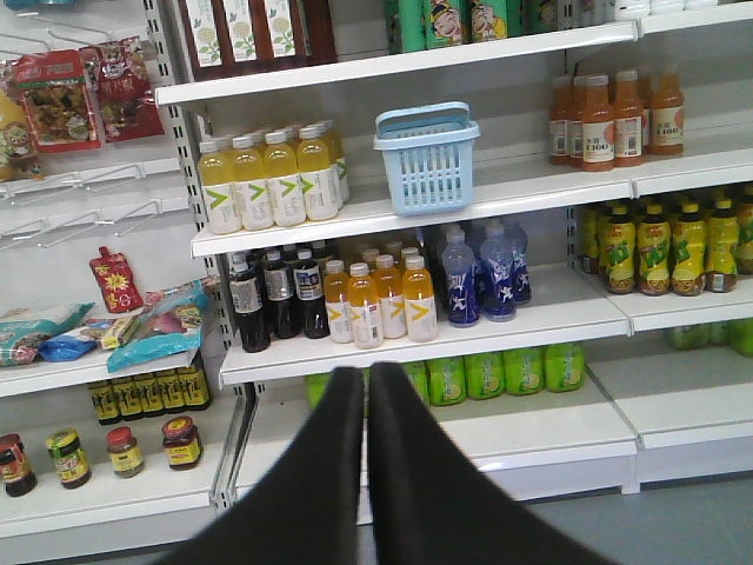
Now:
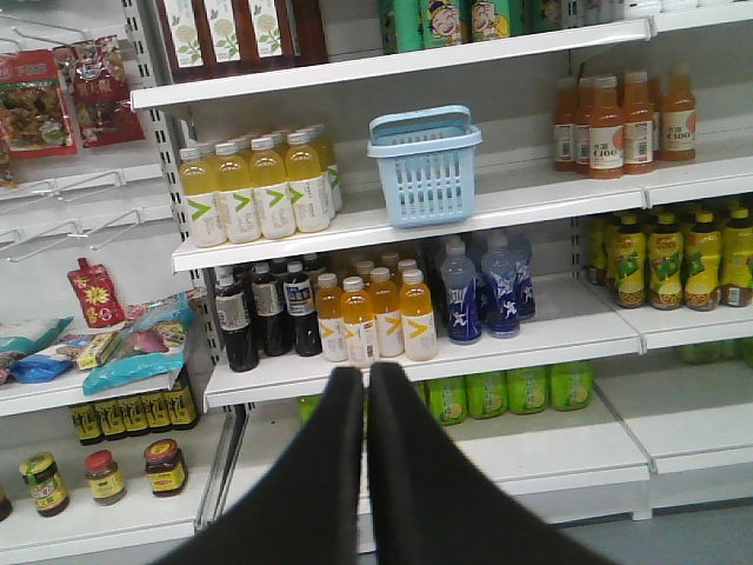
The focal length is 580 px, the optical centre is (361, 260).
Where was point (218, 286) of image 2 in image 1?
[232, 272]
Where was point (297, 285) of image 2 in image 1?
[306, 271]
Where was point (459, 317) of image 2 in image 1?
[458, 301]
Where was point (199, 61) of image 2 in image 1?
[218, 61]
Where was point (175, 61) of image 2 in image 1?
[196, 61]
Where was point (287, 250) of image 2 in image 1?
[298, 236]
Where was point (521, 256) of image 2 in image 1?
[518, 244]
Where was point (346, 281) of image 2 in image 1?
[353, 267]
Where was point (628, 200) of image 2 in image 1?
[617, 191]
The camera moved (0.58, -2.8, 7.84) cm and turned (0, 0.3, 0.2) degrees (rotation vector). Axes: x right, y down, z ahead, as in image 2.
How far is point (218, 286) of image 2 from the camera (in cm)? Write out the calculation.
Same point in image 1: (232, 272)
Lens distortion: small
With the camera's turn undone = (232, 272) rotated by (0, -0.3, -0.2) degrees = (229, 272)
Disparity in y = 272 - 286 = -14 px
Pixels from centre = 272 - 260 = 12 px
Depth = (focal length × move down - pixels from centre × move ahead) / disparity = (580 × (-2.8) - 12 × 7.84) / (-14) = (-1624 - 94.08) / (-14) = -1718.08 / (-14) = 122.7 cm
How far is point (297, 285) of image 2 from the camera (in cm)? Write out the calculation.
Same point in image 1: (306, 271)
Lens distortion: small
With the camera's turn undone = (306, 271) rotated by (0, -0.3, -0.2) degrees = (303, 271)
Disparity in y = 271 - 285 = -14 px
Pixels from centre = 271 - 260 = 11 px
Depth = (focal length × move down - pixels from centre × move ahead) / disparity = (580 × (-2.8) - 11 × 7.84) / (-14) = (-1624 - 86.24) / (-14) = -1710.24 / (-14) = 122.2 cm
